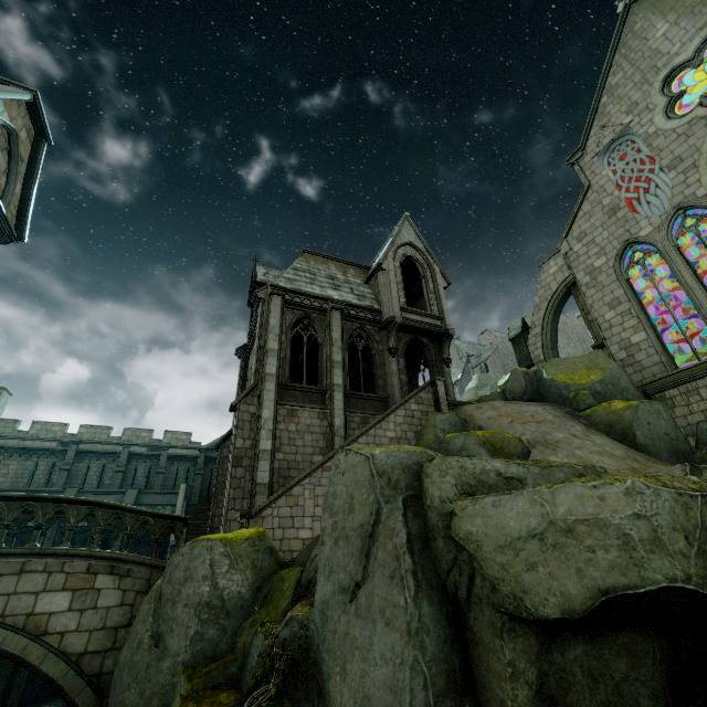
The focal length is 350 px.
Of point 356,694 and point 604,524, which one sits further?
point 356,694

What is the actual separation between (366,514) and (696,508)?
4.40 m

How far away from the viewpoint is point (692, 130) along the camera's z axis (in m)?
15.8

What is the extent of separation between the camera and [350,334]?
66.0ft

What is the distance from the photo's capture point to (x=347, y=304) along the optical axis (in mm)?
20266

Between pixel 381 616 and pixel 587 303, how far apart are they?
19.4 metres

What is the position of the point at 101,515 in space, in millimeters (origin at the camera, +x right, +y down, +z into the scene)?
(-6795, 4356, 9516)

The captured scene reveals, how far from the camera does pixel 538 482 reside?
532 centimetres

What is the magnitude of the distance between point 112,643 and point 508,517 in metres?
9.93

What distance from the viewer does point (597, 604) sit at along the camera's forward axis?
11.5ft

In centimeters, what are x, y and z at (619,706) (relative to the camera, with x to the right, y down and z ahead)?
(269, 357, 357)

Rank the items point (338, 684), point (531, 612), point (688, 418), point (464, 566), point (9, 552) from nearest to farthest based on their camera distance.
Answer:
point (531, 612) < point (464, 566) < point (338, 684) < point (9, 552) < point (688, 418)

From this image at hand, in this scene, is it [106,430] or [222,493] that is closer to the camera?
[222,493]

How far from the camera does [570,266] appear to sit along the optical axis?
2014 cm

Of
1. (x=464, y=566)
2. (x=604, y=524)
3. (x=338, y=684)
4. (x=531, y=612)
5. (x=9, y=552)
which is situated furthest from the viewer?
(x=9, y=552)

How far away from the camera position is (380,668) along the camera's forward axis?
15.8 ft

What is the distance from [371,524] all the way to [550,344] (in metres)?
18.6

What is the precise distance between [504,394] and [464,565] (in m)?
13.3

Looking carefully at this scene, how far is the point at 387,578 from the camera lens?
5344 mm

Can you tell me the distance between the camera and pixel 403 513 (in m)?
5.78

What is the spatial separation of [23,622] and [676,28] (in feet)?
108

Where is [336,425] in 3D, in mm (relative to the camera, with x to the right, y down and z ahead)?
(-786, 3320, 16219)

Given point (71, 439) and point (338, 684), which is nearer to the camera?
point (338, 684)
